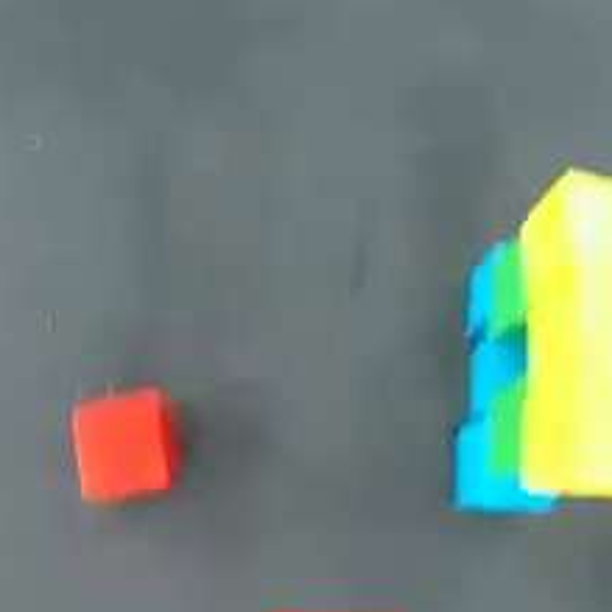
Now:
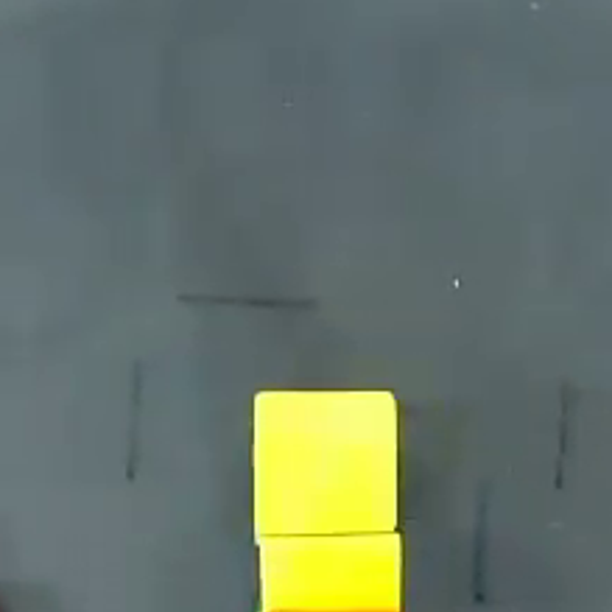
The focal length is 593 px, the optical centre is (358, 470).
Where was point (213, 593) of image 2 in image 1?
[417, 426]
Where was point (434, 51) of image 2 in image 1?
[569, 46]
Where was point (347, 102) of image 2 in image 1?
[512, 70]
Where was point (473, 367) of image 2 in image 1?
out of view
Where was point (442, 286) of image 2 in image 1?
hidden
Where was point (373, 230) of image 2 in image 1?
[539, 162]
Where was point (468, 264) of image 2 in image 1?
hidden
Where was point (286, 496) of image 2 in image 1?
[584, 260]
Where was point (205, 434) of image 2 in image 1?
[416, 289]
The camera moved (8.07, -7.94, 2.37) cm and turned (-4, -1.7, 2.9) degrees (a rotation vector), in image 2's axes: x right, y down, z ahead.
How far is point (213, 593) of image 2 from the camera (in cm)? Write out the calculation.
Match in image 1: (417, 426)
Lens distortion: small
With the camera's turn undone = (417, 426) rotated by (4, 1.7, -2.9) degrees = (432, 380)
Shift in x = 432 − 213 = 219 px
Pixels from centre = 432 − 358 = 74 px
Depth = (focal length × move right − pixels from centre × move ahead) ÷ shift = (593 × 8.07 − 74 × 2.37) ÷ 219 = (4785.51 − 175.38) ÷ 219 = 4610.13 ÷ 219 = 21.1 cm
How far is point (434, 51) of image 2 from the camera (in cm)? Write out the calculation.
Match in image 1: (569, 46)
Lens distortion: too large to triangulate
Estimated depth ≈ 21.2 cm
